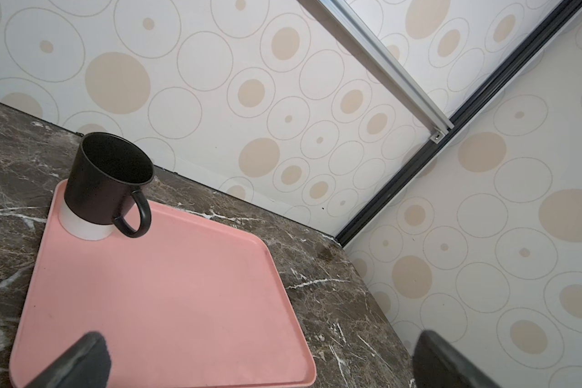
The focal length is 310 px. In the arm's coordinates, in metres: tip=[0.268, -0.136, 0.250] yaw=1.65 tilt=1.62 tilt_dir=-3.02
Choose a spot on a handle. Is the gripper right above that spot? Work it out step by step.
Handle: pixel (139, 197)
Where the gripper would land: below the picture
Offset right in the picture ≈ -0.064 m
Offset up in the picture ≈ 0.248 m
Picture right, in the arm's axes = (cos(yaw), sin(yaw)) = (cos(1.65), sin(1.65)) = (-0.079, 0.997)
Picture up, in the arm's axes = (-sin(yaw), cos(yaw)) = (-0.997, -0.079)
Move = offset right × picture right + offset up × picture up = -0.064 × (-0.079, 0.997) + 0.248 × (-0.997, -0.079) = (-0.242, -0.083) m
New position = tip + move = (0.268, -0.136) + (-0.242, -0.083) = (0.026, -0.219) m
Distance to move = √((-0.242)² + (-0.083)²) = 0.256 m
Lined up (within 0.02 m)? 0.256 ≥ 0.02, so no
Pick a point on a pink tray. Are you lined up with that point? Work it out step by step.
Pink tray: pixel (181, 294)
Where the gripper would land: below the picture
Offset right in the picture ≈ 0.047 m
Offset up in the picture ≈ 0.251 m
Picture right, in the arm's axes = (cos(yaw), sin(yaw)) = (cos(1.65), sin(1.65)) = (-0.079, 0.997)
Picture up, in the arm's axes = (-sin(yaw), cos(yaw)) = (-0.997, -0.079)
Move = offset right × picture right + offset up × picture up = 0.047 × (-0.079, 0.997) + 0.251 × (-0.997, -0.079) = (-0.254, 0.027) m
New position = tip + move = (0.268, -0.136) + (-0.254, 0.027) = (0.014, -0.109) m
Distance to move = √((-0.254)² + 0.027²) = 0.255 m
Lined up (within 0.02 m)? 0.255 ≥ 0.02, so no
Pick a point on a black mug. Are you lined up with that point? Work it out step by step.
Black mug: pixel (127, 163)
Where the gripper would land: below the picture
Offset right in the picture ≈ -0.102 m
Offset up in the picture ≈ 0.309 m
Picture right, in the arm's axes = (cos(yaw), sin(yaw)) = (cos(1.65), sin(1.65)) = (-0.079, 0.997)
Picture up, in the arm's axes = (-sin(yaw), cos(yaw)) = (-0.997, -0.079)
Move = offset right × picture right + offset up × picture up = -0.102 × (-0.079, 0.997) + 0.309 × (-0.997, -0.079) = (-0.300, -0.126) m
New position = tip + move = (0.268, -0.136) + (-0.300, -0.126) = (-0.032, -0.262) m
Distance to move = √((-0.300)² + (-0.126)²) = 0.325 m
Lined up (within 0.02 m)? 0.325 ≥ 0.02, so no
